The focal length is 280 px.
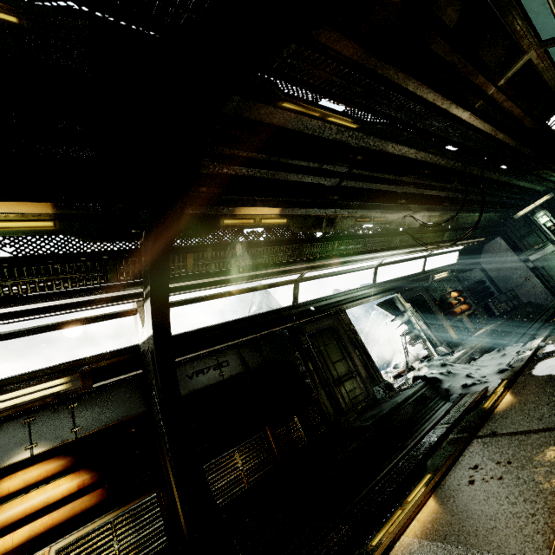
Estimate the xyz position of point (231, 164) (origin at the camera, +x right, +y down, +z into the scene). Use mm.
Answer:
(-616, -1530, 3752)

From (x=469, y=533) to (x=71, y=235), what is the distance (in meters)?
5.32

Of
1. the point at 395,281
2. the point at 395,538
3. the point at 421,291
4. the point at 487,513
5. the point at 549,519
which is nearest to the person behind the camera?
the point at 549,519

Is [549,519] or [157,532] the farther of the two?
[157,532]

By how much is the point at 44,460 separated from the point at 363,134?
691cm

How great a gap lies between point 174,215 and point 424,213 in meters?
8.18

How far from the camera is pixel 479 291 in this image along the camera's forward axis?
1451 cm

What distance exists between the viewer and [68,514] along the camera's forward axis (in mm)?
3941

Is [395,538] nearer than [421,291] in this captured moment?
Yes

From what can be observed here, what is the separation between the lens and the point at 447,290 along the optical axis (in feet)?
41.9

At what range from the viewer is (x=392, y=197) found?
6477 millimetres

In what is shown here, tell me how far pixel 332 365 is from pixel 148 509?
485 centimetres

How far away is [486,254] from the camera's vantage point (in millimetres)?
15742

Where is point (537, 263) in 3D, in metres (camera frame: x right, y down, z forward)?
(13.24, -0.73, 14.15)

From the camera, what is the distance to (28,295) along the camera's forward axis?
11.1 feet

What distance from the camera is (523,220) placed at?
14344 millimetres

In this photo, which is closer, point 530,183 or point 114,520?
point 114,520

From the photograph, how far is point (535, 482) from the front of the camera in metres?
2.85

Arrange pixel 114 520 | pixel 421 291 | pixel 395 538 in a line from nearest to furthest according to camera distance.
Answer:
pixel 395 538
pixel 114 520
pixel 421 291

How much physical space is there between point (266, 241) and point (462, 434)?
4.63 meters

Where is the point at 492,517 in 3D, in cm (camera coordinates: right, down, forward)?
(207, 231, 268)

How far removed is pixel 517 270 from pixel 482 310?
3.71 m

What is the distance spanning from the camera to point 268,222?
5.21 metres
